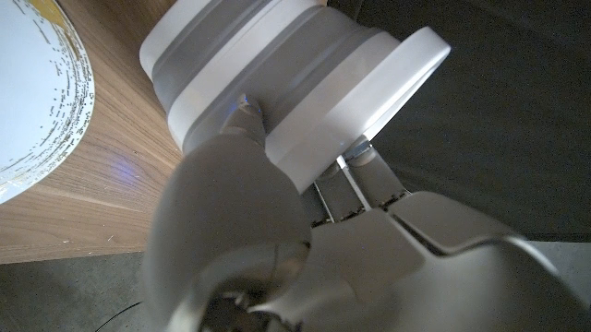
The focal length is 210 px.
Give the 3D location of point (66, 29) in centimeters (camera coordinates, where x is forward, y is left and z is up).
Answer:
(17.2, 18.7, 10.9)

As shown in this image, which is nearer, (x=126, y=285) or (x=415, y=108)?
(x=415, y=108)

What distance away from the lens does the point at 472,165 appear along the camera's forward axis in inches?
23.08

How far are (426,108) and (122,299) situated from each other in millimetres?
1284

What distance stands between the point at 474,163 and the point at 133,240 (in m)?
0.90

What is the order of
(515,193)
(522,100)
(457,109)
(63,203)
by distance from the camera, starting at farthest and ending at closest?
(515,193) → (457,109) → (522,100) → (63,203)

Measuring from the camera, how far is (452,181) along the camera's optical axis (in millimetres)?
686

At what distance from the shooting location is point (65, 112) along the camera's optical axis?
211 millimetres

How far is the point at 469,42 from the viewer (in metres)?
0.39

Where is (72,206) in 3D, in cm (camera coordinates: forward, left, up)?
(29.7, 31.6, -4.6)

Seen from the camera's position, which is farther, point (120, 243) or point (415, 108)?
point (415, 108)

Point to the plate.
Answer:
(31, 92)

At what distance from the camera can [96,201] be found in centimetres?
32.5

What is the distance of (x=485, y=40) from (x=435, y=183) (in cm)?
50.3

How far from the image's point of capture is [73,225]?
319 millimetres

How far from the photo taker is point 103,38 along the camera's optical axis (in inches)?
8.12

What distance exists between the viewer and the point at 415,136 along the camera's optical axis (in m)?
0.65

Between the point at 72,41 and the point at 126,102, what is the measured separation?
92 mm
